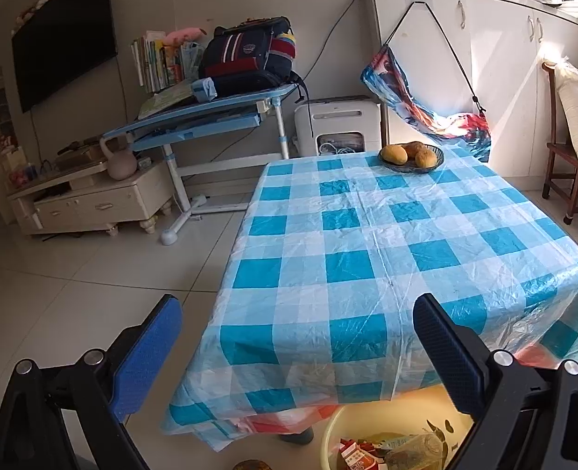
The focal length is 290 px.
Q1. At what distance from the camera does the spot at (266, 378) appear in mm?
A1. 293 mm

Q2. How far would I have to move to get from the spot at (219, 62) to the spot at (370, 116) in a straight line in mm?
A2. 616 mm

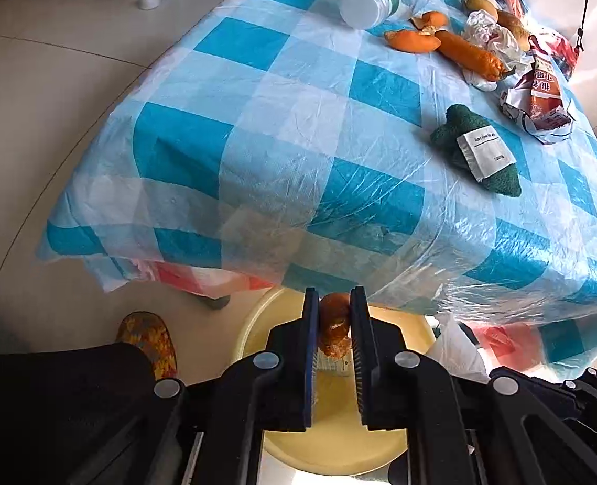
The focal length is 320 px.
Q3. At what distance from the camera does the spot at (115, 169) appear in mm?
A3. 171 mm

Q4. How far would I have to move to get from the spot at (95, 332) to the spot at (481, 284) in a straight line in mm?
A4. 567 mm

